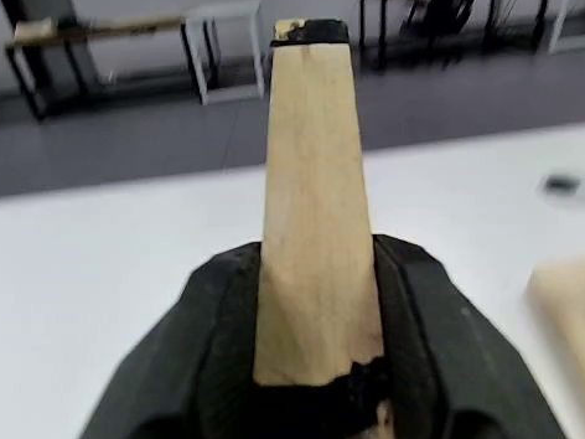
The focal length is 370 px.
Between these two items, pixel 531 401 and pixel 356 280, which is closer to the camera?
pixel 531 401

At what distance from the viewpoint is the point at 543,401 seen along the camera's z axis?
0.170ft

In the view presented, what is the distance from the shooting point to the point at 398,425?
0.231 feet

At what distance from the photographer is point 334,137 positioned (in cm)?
11.1

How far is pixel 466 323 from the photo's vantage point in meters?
0.062

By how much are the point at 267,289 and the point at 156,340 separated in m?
0.030

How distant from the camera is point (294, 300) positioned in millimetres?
84

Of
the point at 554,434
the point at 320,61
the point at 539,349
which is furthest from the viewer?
the point at 539,349

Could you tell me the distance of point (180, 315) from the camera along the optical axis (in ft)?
0.212

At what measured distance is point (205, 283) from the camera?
7.3 cm

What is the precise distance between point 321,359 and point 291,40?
108 millimetres

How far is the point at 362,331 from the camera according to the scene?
3.13 inches

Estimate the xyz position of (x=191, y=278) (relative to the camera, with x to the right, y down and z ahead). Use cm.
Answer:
(-2.0, 1.2, 7.5)

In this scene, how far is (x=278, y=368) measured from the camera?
0.077 metres

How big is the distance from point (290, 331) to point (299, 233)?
25 millimetres

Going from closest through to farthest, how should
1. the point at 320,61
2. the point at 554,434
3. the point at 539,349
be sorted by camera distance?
the point at 554,434
the point at 320,61
the point at 539,349

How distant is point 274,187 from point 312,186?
0.034 feet

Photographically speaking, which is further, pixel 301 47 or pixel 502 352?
pixel 301 47

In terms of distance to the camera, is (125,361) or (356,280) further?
(356,280)

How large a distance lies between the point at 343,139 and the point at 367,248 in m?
0.037

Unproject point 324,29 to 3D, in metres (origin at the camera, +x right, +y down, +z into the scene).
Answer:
(0.011, -0.068, 0.138)

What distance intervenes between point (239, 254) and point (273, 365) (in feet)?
0.081

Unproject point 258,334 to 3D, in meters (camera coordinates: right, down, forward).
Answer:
(-0.007, 0.025, 0.080)
